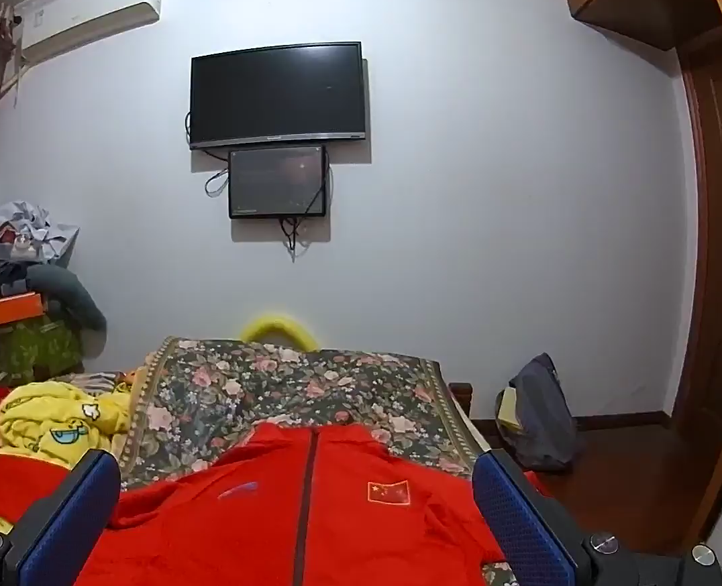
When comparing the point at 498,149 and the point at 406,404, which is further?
the point at 498,149

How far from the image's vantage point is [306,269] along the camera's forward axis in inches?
65.94

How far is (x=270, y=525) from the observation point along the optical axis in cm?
42.0

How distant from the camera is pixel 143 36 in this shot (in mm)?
1493

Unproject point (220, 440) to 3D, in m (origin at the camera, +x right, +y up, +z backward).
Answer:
(-0.272, -0.289, -0.741)

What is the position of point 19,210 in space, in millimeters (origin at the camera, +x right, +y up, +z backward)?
(-1567, 447, -1428)

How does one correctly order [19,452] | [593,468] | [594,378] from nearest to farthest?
[19,452] < [593,468] < [594,378]

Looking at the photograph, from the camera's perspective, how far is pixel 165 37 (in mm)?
1499

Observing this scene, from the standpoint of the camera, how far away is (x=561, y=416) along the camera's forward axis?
4.933 feet

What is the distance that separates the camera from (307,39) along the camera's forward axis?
1520 mm

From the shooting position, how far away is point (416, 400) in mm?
881

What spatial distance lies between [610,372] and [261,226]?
176.8cm

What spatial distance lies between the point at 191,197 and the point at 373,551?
1.59 m

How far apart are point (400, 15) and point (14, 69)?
81.49 inches

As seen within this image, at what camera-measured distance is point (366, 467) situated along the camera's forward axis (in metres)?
0.55

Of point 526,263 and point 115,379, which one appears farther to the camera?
point 526,263

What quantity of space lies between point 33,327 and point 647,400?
2.97 meters

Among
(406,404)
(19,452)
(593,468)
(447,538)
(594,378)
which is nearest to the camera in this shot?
(447,538)

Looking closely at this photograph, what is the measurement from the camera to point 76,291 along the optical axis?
4.939ft

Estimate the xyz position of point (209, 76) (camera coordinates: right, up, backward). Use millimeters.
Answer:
(-589, 927, -1474)

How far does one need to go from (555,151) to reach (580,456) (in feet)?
4.31

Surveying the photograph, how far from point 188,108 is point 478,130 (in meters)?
1.22

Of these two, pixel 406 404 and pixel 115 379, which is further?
pixel 115 379
